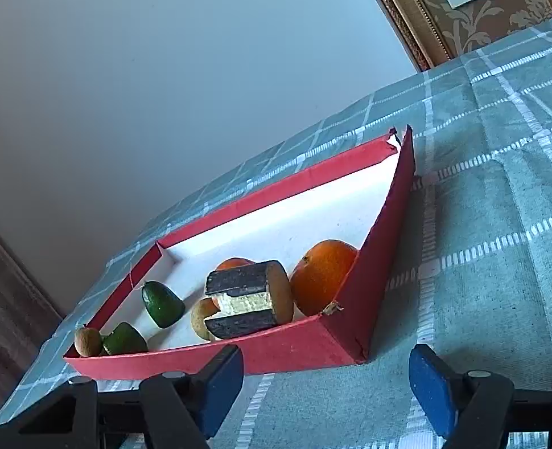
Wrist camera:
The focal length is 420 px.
point column 60, row 122-point column 337, row 163 closer to camera = point column 337, row 163
point column 121, row 327-point column 241, row 333 closer to camera = point column 241, row 333
point column 198, row 280-point column 32, row 196 closer to camera = point column 198, row 280
point column 69, row 146 z-depth = 102.0 cm
